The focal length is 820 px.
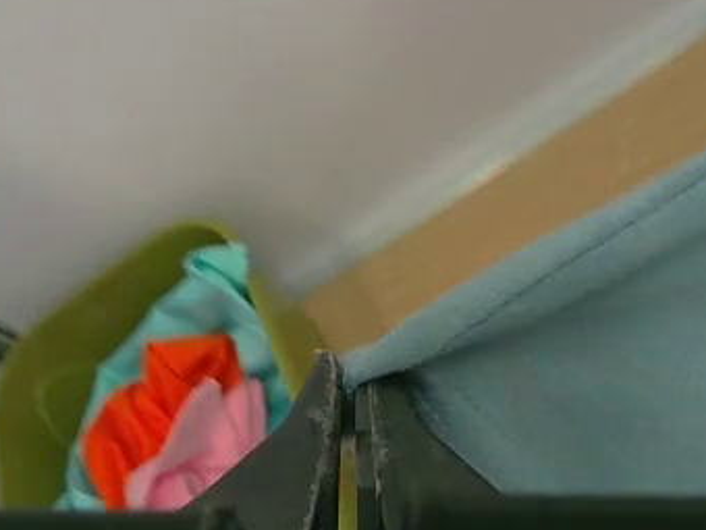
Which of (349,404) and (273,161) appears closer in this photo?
(349,404)

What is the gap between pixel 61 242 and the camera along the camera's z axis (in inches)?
27.89

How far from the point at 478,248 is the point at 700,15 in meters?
0.310

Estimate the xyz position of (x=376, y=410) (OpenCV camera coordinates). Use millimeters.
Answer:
(3, 20, 114)

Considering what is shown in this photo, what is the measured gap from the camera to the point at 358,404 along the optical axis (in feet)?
0.389

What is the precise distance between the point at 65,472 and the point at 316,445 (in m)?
0.689

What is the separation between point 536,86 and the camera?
30.66 inches

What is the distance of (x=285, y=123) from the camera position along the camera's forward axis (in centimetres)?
70.5

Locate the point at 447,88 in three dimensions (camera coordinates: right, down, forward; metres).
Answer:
(0.086, -0.160, 0.741)

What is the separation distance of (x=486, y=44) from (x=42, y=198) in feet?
1.316

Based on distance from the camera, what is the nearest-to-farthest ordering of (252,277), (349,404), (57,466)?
(349,404) < (252,277) < (57,466)

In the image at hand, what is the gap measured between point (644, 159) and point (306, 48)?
316 mm

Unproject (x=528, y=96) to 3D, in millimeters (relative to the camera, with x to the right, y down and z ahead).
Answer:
(170, -162, 784)

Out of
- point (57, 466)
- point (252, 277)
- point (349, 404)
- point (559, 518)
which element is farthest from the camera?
point (57, 466)

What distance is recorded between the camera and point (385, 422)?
108mm

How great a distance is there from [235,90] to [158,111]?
63 mm

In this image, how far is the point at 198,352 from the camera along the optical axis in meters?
0.672

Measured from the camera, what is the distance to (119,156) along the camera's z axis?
2.191 ft

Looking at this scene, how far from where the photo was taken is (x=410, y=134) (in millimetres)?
764

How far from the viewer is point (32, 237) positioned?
2.277 ft

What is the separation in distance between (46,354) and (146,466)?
0.191 meters

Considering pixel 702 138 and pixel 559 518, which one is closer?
pixel 559 518
